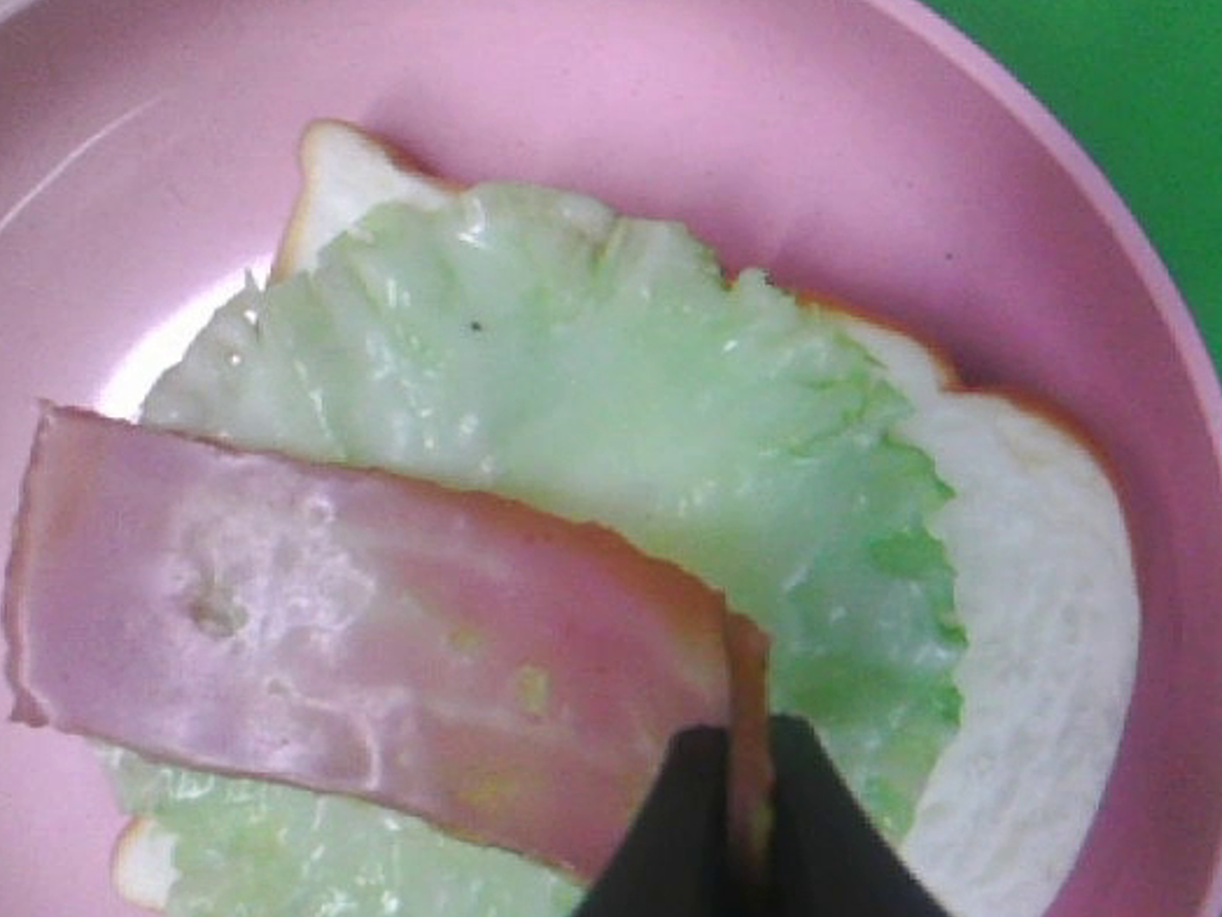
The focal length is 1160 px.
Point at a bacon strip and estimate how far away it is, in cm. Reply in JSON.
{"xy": [374, 645], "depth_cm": 13.8}
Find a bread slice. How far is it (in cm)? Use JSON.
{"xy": [1024, 596], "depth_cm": 16.5}
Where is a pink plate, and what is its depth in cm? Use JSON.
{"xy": [1188, 575], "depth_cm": 17.0}
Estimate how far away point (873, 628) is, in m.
0.160
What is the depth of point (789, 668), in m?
0.158
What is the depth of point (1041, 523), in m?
0.165
